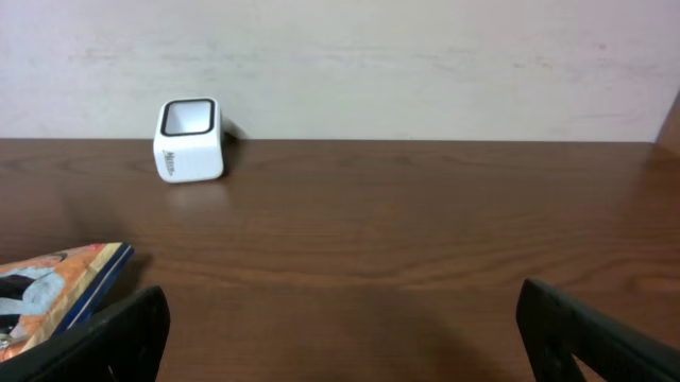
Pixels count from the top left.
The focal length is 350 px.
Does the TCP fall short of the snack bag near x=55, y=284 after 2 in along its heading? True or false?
true
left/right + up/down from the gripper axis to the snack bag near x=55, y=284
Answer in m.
left by 0.207 m, then down by 0.096 m
